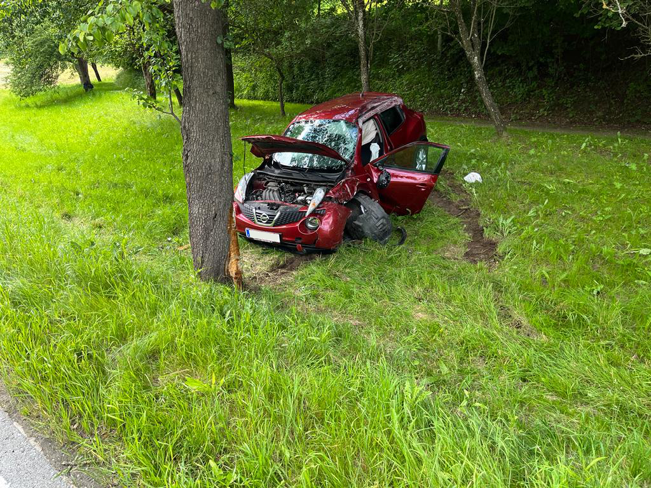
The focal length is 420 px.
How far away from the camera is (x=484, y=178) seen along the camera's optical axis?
7332mm

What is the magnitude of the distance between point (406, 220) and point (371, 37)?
975cm

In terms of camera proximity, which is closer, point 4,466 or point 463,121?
point 4,466

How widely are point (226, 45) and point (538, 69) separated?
1196cm

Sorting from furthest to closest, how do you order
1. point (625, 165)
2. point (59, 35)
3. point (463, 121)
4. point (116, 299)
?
point (463, 121)
point (59, 35)
point (625, 165)
point (116, 299)

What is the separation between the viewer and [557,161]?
792cm

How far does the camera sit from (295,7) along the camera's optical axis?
13.5 metres

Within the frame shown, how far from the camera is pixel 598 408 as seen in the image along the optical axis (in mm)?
2756

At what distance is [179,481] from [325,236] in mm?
3046

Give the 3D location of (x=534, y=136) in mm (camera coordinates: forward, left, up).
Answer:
(10430, -5237, 2694)

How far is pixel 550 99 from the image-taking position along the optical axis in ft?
46.2

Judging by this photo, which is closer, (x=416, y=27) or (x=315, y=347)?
(x=315, y=347)

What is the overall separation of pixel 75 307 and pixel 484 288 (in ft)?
12.5

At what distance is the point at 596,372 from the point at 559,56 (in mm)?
14533

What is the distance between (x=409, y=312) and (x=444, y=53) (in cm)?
1680

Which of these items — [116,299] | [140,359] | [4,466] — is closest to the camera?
[4,466]

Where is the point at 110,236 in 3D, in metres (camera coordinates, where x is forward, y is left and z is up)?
(5.78, 2.98, 0.11)

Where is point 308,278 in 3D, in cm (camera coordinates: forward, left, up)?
(471, 20, -39)

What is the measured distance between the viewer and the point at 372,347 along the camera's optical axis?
10.8ft

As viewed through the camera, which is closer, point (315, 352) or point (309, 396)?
point (309, 396)

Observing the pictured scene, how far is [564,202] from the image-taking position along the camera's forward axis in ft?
19.8

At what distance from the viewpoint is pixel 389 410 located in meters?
2.52

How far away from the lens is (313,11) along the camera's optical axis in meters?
18.6
